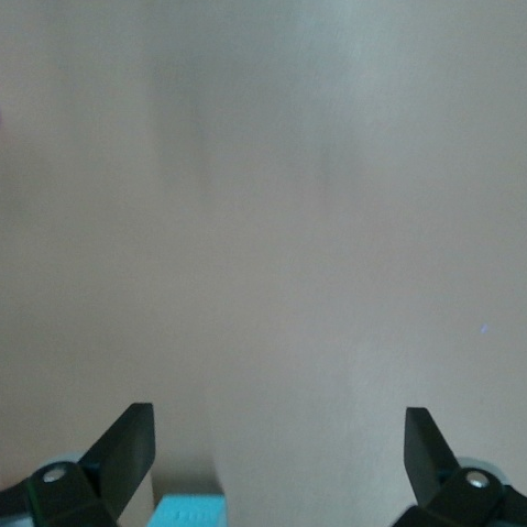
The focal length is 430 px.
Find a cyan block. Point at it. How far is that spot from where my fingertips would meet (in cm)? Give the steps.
Where the fingertips would meet: at (280, 428), depth ≈ 16.4 cm
Cyan block: at (177, 509), depth ≈ 37.3 cm
Ahead = object depth - fingertip depth = 37.3 - 16.4 = 20.9 cm
Right of the fingertips ≈ -10.4 cm
Down from the fingertips ≈ 15.2 cm
Distance = √(ahead² + right² + down²) = √(20.9² + (-10.4)² + 15.2²) = 27.9 cm
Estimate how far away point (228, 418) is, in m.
0.389
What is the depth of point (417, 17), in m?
0.353
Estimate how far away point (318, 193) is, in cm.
36.8
